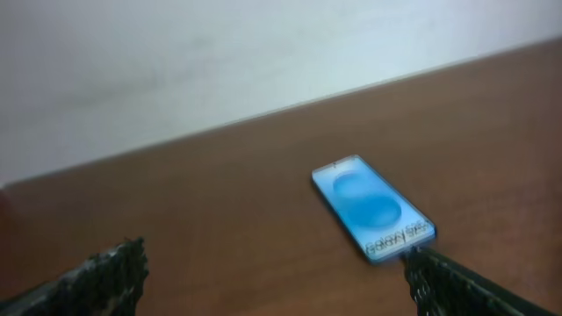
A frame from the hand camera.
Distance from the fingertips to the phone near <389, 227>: 22.9 centimetres.
